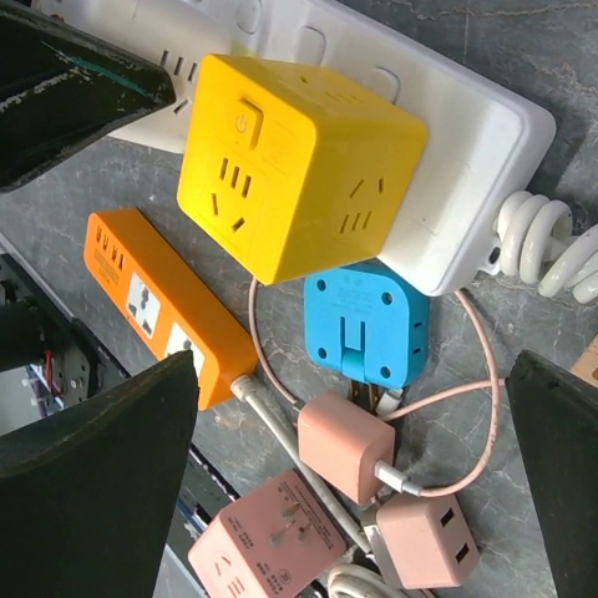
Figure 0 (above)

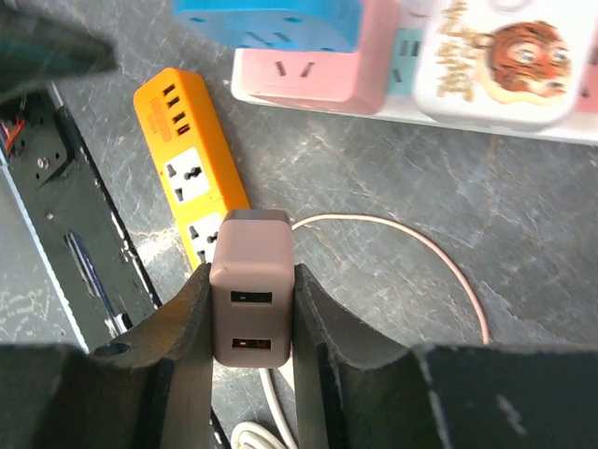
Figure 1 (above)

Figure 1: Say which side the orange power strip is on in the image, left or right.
left
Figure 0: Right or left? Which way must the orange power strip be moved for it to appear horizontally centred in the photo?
right
